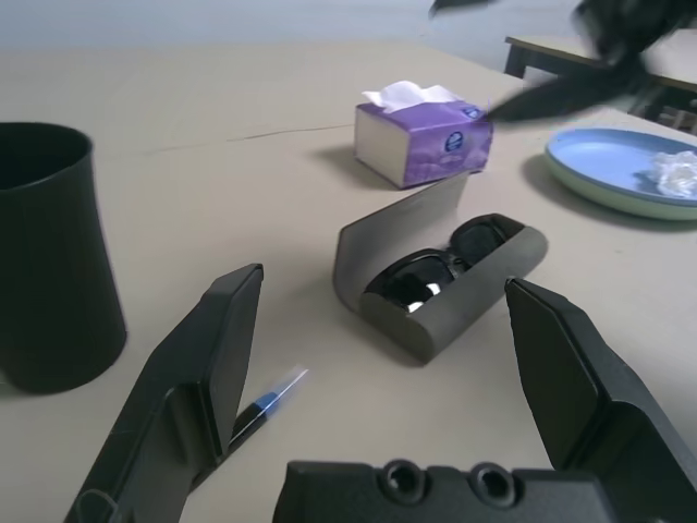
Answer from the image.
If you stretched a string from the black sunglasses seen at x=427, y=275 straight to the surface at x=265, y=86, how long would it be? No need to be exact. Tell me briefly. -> That's roughly 553mm.
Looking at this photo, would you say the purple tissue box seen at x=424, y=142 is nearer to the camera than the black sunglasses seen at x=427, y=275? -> No.
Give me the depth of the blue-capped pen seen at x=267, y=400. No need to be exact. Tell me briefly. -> Roughly 226mm from the viewpoint.
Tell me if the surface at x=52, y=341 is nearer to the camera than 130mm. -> No.
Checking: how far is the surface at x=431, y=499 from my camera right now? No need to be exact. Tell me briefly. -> Roughly 56mm.
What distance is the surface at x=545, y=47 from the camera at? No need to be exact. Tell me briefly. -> About 1137mm.
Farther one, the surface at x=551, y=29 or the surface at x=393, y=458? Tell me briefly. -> That would be the surface at x=551, y=29.
